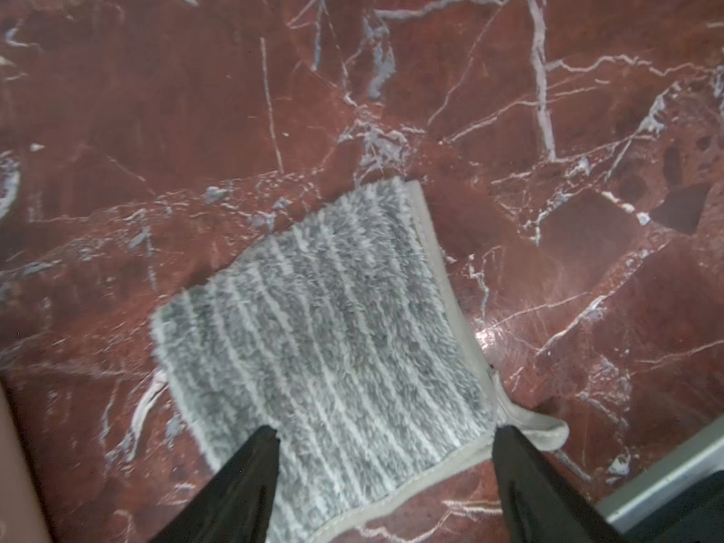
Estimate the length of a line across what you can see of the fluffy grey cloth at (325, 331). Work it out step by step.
Physical size ≈ 12.6 cm
Edge pixels: (273, 234), (413, 493)
Apparent size = √((413 - 273)² + (493 - 234)²) = 294 px
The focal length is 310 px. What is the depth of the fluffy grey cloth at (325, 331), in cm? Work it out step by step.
Distance from the camera = focal length · physical size / apparent size = 310 · 12.6 / 294 = 13.3 cm
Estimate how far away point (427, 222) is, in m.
0.140
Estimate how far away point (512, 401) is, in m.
0.158
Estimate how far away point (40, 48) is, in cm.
14.4
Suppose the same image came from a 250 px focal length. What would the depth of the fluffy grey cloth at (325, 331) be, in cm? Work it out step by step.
Distance from the camera = focal length · physical size / apparent size = 250 · 12.6 / 294 = 10.7 cm
